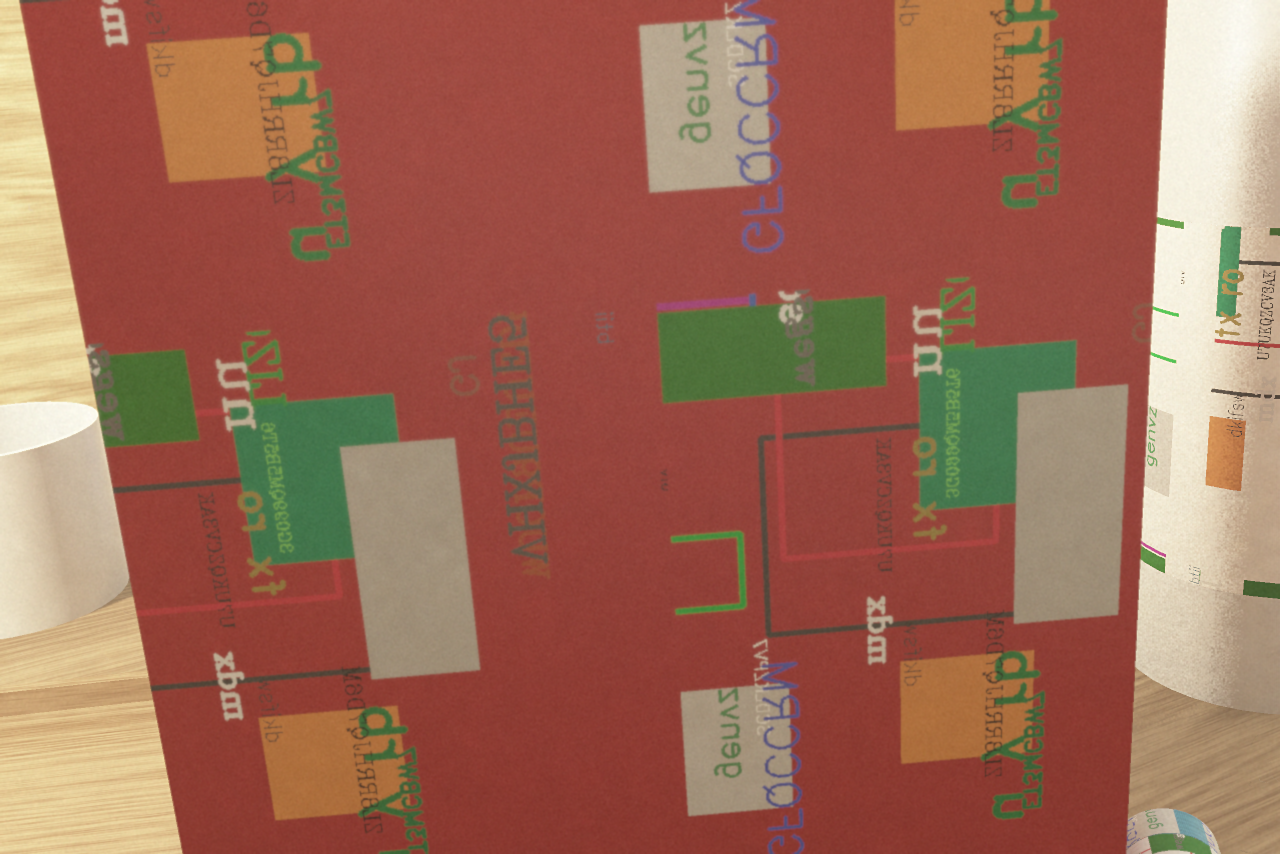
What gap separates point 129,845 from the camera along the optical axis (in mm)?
391

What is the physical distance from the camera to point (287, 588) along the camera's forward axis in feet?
0.862

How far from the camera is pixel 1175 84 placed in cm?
39.7

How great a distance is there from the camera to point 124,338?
0.809 feet

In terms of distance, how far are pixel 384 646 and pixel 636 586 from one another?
0.052 metres

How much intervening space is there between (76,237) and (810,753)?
0.578ft

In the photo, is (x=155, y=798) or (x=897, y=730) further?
(x=155, y=798)

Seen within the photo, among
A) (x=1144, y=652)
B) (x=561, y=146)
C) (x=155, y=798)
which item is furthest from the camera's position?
(x=1144, y=652)

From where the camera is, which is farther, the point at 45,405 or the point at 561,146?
the point at 45,405

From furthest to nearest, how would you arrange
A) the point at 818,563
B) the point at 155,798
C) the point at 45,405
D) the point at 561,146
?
the point at 45,405 → the point at 155,798 → the point at 818,563 → the point at 561,146

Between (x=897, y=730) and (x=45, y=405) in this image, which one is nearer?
(x=897, y=730)

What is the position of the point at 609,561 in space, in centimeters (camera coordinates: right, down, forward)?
(-0.6, 2.7, 26.5)

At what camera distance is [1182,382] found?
0.415 metres

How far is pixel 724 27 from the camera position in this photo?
23.7 cm

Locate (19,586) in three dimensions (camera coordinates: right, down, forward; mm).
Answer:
(-251, 65, 540)

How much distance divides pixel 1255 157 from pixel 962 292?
0.587 feet

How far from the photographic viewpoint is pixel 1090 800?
0.945 ft

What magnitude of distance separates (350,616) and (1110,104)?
17.5 centimetres

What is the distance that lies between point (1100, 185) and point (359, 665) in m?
0.171

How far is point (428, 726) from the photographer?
0.273 meters

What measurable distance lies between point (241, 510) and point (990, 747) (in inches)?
6.36

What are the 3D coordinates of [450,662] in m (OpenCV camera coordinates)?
(-0.038, 0.047, 0.269)

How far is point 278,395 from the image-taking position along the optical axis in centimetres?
25.1
